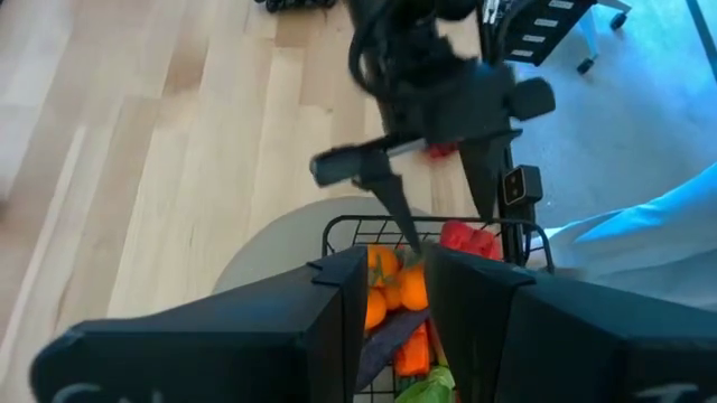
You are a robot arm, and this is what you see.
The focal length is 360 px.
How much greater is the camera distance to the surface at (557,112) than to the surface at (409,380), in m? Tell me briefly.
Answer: 1.471 m, approximately.
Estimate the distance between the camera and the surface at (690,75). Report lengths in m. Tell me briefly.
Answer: That's 2.126 m.
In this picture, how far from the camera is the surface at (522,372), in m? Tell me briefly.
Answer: It's about 0.061 m away.
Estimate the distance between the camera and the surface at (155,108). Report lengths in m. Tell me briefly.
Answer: Estimated at 0.493 m.
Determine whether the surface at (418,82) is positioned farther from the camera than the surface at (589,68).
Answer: no
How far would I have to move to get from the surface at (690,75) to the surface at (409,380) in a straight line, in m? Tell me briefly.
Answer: Roughly 2.740 m.
